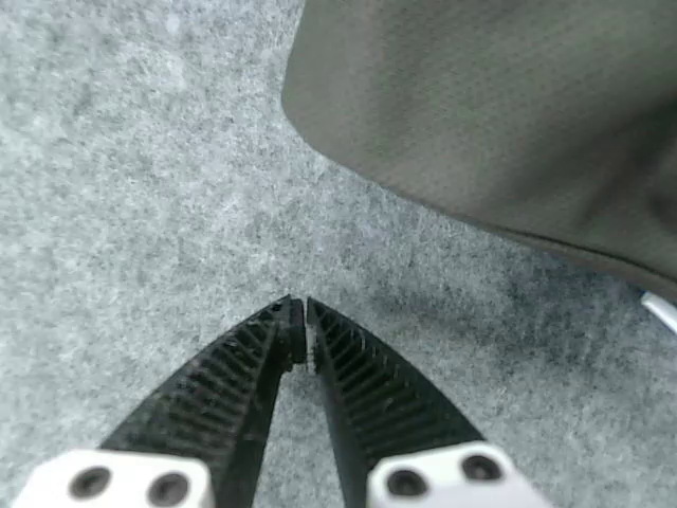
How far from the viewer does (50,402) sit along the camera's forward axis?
0.13 m

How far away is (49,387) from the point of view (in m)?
0.13

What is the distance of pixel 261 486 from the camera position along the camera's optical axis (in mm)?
135

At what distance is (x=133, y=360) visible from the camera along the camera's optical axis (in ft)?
0.43

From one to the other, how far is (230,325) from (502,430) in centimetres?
8.6

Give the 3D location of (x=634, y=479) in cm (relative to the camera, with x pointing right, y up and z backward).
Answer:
(9.3, -7.1, -14.7)

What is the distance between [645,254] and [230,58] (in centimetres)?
12.1

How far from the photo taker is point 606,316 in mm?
148

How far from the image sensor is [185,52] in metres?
0.14

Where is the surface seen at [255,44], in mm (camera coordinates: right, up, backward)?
(-22, 58, -138)

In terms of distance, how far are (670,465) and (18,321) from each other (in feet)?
0.64

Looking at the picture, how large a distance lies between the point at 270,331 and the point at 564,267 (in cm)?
9.3

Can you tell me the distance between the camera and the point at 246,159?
137 millimetres

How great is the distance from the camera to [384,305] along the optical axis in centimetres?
14.0

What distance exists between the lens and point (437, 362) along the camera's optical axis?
141 mm

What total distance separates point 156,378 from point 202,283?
2.9 centimetres

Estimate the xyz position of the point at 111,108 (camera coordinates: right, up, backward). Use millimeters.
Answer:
(-61, 38, -133)

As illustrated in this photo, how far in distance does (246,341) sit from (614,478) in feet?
0.40
